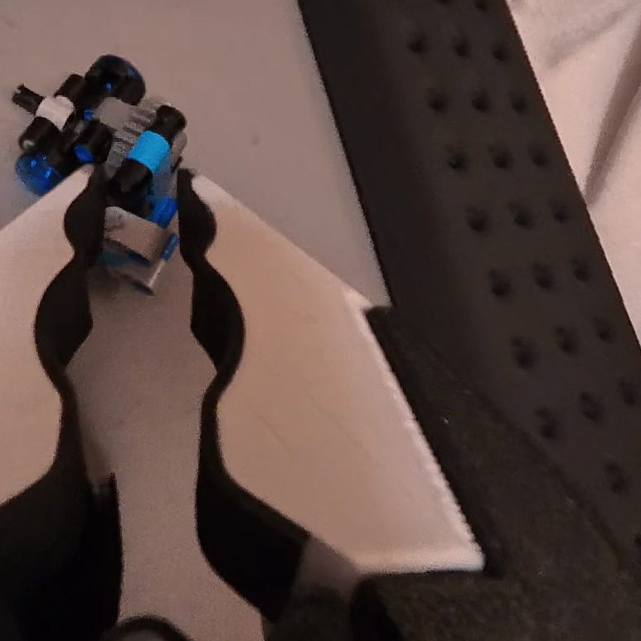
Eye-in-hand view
Query: Answer this for the image: the spot at pixel [334, 446] closer to the camera than the spot at pixel [262, 128]? True or false?
Result: True.
Query: What's the camera's distance to the spot at pixel [26, 290]? I need it in inches. Roughly is fine.
Result: 4 in.
Query: Quick one: depth of the spot at pixel [620, 449]? I need it in inches. Roughly is fine.
Result: 10 in.
Query: How far is the spot at pixel [69, 424] from me, looking through this camera? I need it in inches. Roughly is fine.
Result: 3 in.
Query: What's the depth of the spot at pixel [298, 211] in this frame? I need it in inches. Roughly is fine.
Result: 8 in.
Query: Distance of the spot at pixel [243, 434] from the lens? I need it in inches. Roughly is fine.
Result: 3 in.
Query: How much distance lies between the spot at pixel [334, 446] and the spot at pixel [620, 449], point to point? I need it in inches. Roughly is fine.
Result: 7 in.
